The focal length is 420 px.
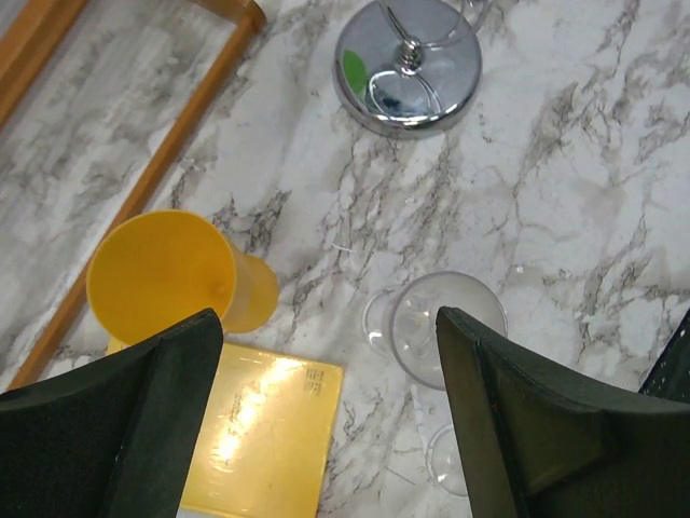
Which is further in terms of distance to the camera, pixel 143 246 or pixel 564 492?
pixel 143 246

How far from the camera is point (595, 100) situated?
16.54 inches

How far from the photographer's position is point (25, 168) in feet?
1.368

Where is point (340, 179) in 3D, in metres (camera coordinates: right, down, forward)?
(-0.009, -0.083, 0.413)

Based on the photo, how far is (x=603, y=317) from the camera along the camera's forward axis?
39.5cm

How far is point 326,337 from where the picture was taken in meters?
0.396

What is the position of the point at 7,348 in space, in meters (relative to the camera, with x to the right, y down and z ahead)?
(-0.325, 0.079, 0.397)

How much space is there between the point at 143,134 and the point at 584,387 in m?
0.451

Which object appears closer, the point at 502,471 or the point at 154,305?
the point at 502,471

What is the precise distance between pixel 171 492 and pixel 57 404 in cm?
5.3

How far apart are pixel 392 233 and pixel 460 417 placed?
29.5 centimetres

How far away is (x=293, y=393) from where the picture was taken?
37.6 centimetres

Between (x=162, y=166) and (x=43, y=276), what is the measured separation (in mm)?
158

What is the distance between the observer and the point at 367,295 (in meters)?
0.400

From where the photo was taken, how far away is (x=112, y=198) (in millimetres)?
413

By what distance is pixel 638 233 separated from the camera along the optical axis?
0.404 meters

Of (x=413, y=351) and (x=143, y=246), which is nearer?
(x=413, y=351)
